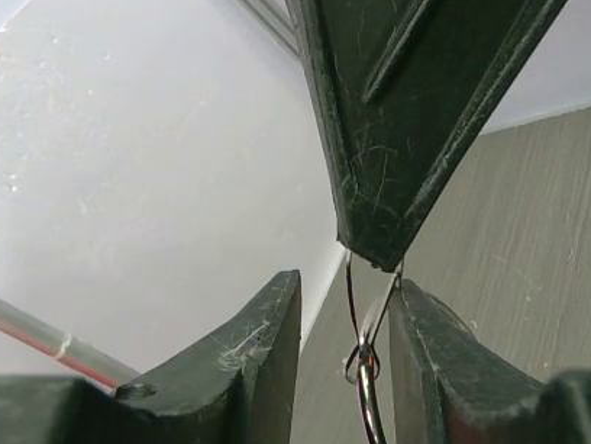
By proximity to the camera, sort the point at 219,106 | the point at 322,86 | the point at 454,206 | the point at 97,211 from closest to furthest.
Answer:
the point at 322,86 < the point at 97,211 < the point at 454,206 < the point at 219,106

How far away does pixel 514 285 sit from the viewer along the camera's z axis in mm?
646

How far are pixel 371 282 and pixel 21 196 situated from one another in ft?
1.58

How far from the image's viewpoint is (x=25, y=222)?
0.71 metres

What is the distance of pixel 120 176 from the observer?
2.567ft

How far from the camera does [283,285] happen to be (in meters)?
0.13

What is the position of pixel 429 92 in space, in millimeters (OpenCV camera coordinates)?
(29, -28, 119)

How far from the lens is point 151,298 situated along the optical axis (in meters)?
0.79

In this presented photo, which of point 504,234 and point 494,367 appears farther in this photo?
point 504,234

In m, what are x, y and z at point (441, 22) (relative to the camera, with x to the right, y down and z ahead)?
(0.031, -0.042, 0.118)

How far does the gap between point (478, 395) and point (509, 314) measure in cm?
60.4

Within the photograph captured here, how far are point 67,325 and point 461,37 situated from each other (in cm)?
70.4

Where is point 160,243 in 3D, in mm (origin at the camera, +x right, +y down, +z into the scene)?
(-184, 29, 803)

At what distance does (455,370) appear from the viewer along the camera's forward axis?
0.08 metres

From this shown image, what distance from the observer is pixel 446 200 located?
32.92 inches

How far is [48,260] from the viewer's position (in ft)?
2.37

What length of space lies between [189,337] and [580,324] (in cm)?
51.3

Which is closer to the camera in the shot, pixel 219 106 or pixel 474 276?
pixel 474 276

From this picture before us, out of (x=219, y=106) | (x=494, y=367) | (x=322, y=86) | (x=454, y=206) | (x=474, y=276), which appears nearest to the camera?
(x=494, y=367)

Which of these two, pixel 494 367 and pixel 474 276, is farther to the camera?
pixel 474 276

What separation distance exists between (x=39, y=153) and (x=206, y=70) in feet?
0.89

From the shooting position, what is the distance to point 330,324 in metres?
0.87

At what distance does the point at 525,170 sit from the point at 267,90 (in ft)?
1.40
